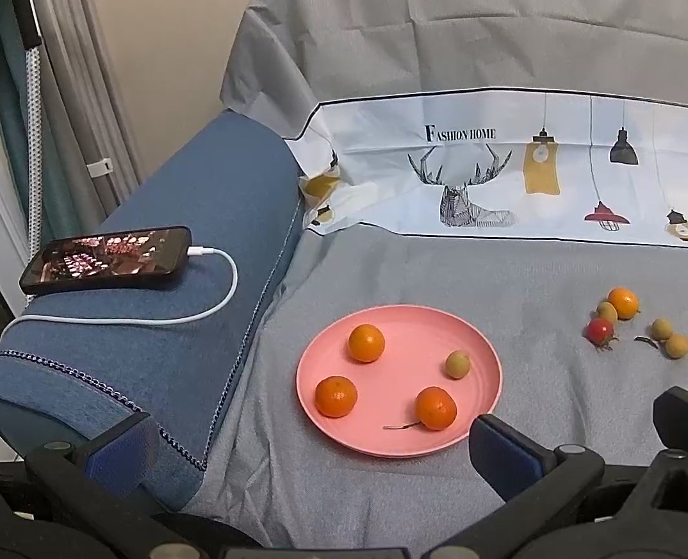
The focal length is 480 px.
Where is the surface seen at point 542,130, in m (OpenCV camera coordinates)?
(0.340, -0.257, 0.738)

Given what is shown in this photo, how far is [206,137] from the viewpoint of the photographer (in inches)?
27.53

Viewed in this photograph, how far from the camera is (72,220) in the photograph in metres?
0.852

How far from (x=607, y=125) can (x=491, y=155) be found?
23.6cm

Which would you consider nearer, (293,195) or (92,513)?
(92,513)

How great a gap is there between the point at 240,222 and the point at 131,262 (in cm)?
17.1

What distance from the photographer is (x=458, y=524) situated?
0.341 meters

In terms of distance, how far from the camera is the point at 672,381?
0.417 metres

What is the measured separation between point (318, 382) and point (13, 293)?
3.159 ft

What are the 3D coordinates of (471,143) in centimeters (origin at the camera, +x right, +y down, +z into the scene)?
(21.5, -22.9, 76.1)

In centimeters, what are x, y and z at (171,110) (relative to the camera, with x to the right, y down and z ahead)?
(-41.0, -41.2, 104.5)

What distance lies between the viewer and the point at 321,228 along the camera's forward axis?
737mm

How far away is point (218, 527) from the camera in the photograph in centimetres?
34.0

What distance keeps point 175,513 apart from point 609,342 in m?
0.478

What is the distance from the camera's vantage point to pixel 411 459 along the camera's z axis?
0.395 m

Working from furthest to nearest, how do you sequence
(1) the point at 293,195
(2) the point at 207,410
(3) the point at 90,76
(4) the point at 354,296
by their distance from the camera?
(3) the point at 90,76
(1) the point at 293,195
(4) the point at 354,296
(2) the point at 207,410

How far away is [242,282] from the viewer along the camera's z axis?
1.650 ft

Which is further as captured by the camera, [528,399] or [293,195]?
[293,195]

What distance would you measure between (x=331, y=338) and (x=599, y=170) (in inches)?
23.05

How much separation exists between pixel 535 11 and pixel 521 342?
556mm

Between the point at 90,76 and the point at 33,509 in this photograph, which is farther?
the point at 90,76

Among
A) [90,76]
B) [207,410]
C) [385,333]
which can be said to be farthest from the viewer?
[90,76]

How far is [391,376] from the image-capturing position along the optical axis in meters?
0.480
